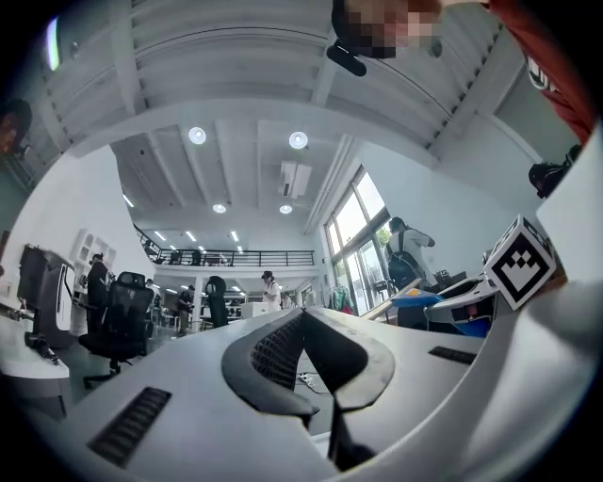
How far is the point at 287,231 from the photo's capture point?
27.808ft

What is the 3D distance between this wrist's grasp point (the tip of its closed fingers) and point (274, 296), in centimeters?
300.8

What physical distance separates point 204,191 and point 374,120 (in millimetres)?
8137

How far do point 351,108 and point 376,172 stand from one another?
245.7 cm

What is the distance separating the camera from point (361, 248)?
472.1 cm

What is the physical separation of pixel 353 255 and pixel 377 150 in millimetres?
3585

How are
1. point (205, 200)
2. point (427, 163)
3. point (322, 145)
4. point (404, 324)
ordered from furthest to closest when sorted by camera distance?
1. point (205, 200)
2. point (322, 145)
3. point (427, 163)
4. point (404, 324)

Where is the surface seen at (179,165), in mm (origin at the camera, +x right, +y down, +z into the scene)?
(-5815, -3427, 5079)

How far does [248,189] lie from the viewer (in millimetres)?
7145

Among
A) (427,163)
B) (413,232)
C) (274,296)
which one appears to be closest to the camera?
(413,232)

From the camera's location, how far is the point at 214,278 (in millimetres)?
1122

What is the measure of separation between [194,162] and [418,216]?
8.269 m

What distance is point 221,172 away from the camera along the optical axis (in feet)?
19.973

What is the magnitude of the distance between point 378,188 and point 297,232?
227.91 inches

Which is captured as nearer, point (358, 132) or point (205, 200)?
point (358, 132)

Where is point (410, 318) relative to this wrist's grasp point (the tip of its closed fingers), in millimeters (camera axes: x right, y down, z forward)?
(996, 706, 921)

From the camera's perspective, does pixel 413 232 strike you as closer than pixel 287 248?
Yes

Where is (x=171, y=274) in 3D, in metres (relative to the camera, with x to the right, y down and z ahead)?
(-6.736, 1.914, 5.669)

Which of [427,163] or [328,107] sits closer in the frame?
[328,107]

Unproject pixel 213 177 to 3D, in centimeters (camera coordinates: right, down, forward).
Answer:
(-448.2, -303.0, 621.7)

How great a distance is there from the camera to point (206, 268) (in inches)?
247.44

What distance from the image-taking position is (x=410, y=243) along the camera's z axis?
4.183 feet

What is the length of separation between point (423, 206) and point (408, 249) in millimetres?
1626

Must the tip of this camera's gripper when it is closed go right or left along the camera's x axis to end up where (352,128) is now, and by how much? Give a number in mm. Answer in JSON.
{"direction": "right", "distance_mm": 581}

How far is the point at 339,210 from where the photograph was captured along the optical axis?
20.431 feet

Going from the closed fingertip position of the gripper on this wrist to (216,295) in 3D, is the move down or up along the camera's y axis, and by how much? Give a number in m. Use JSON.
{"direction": "down", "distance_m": 0.430}

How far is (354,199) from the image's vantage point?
5.060 meters
